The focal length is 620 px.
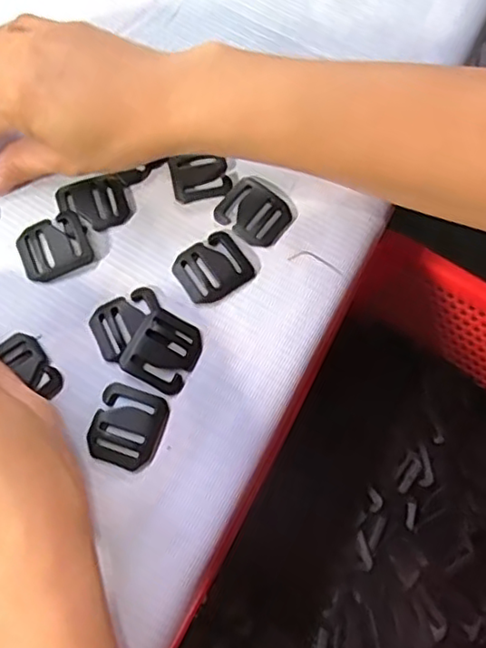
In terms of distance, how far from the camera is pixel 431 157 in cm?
26.2

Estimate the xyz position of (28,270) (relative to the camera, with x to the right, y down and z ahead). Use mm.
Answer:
(-108, -27, 306)

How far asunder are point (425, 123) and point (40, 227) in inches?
7.53

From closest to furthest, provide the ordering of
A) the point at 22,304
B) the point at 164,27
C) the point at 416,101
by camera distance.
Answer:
the point at 416,101, the point at 22,304, the point at 164,27

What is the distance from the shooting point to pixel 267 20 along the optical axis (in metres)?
0.356

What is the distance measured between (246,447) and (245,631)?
15.5 centimetres

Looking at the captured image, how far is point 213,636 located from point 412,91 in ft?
1.056

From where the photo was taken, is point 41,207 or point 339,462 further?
point 339,462

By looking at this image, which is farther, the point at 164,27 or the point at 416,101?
the point at 164,27

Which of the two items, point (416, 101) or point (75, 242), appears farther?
point (75, 242)

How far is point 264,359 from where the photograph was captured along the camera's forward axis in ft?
0.994

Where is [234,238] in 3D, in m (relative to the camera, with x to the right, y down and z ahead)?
(-0.005, -0.044, 0.316)

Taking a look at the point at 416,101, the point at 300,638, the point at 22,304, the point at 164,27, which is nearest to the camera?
the point at 416,101

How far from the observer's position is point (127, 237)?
0.316 metres

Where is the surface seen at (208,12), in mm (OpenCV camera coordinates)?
(-20, -188, 354)

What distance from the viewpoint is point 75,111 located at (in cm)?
25.6

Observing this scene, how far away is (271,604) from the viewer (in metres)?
0.391

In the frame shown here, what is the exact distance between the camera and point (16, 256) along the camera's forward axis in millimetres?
310

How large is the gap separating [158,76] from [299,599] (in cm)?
31.0

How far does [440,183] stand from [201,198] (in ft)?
0.397

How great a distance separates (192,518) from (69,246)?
0.143 m

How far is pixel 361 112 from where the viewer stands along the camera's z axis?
25.6 cm

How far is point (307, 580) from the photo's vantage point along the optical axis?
39.3cm
